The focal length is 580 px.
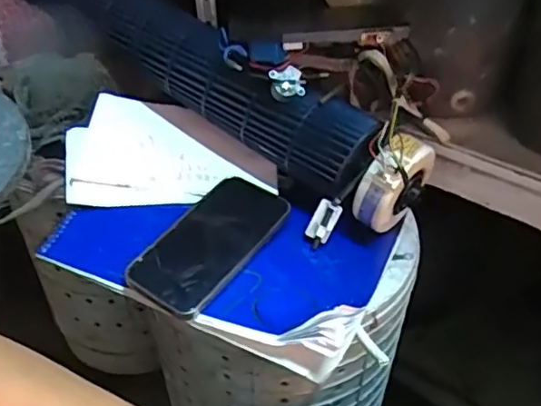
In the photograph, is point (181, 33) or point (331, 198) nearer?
point (331, 198)

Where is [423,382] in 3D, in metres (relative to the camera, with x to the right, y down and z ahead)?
(0.207, 0.246, 0.792)

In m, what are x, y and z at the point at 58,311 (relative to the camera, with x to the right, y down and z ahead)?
(-0.290, 0.149, 0.765)

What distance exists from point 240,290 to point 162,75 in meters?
0.289

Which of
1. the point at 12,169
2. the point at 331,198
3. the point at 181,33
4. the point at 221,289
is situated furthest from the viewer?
the point at 181,33

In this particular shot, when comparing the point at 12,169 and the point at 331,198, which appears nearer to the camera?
the point at 12,169

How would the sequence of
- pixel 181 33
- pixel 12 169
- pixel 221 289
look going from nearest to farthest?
pixel 12 169
pixel 221 289
pixel 181 33

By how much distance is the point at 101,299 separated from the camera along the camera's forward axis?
2.402 ft

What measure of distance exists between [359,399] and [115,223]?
0.308 meters

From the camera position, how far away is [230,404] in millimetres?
567

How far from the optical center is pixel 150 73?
67.2 cm

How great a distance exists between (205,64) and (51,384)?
39.9 cm

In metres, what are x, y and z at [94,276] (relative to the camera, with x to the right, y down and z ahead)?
(-0.159, 0.066, 0.509)

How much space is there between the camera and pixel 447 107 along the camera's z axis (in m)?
0.612

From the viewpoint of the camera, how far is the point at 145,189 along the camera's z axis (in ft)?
1.898

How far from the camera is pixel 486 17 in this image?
1.899 feet

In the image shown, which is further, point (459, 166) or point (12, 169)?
point (459, 166)

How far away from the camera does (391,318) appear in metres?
0.546

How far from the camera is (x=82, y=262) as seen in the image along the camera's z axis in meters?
0.524

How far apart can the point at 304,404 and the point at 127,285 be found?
21.0cm

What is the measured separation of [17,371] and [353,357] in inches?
12.75

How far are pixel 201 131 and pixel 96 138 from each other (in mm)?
118

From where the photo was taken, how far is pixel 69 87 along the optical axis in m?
0.689
